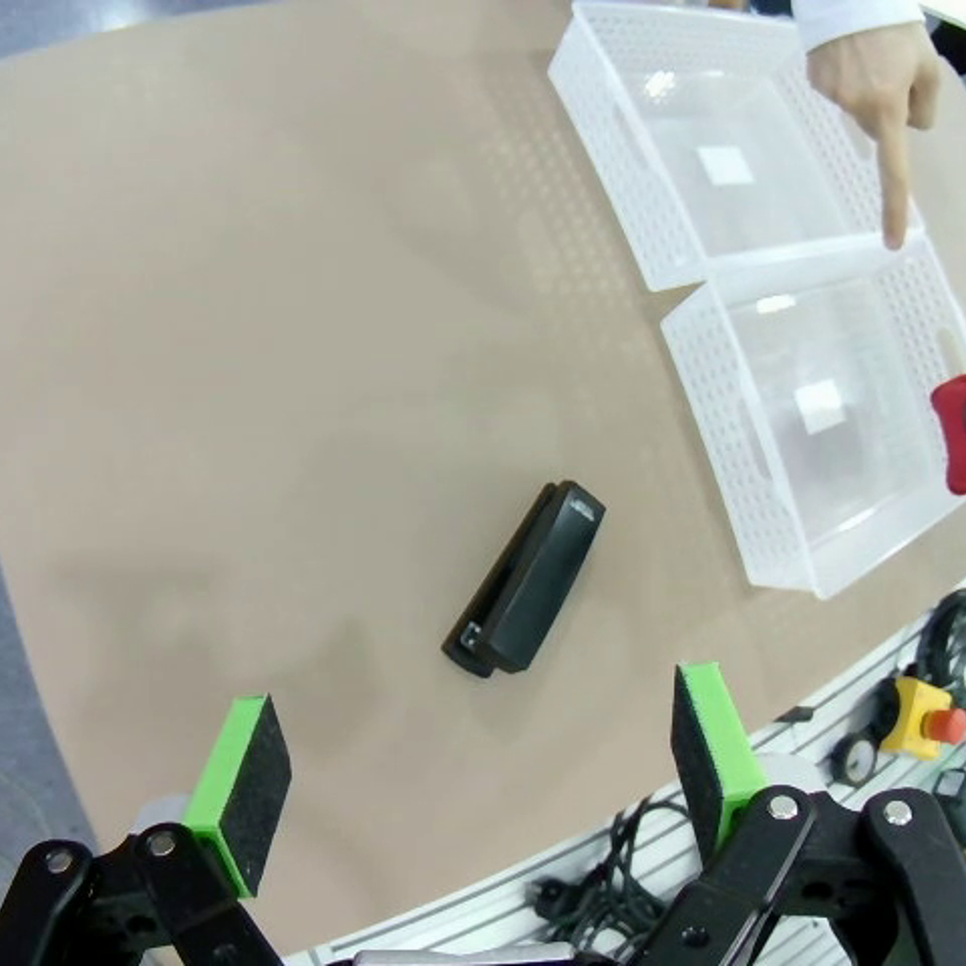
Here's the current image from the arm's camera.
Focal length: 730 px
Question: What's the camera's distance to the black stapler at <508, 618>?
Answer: 36.9 centimetres

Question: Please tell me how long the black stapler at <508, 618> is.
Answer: 12.0 centimetres

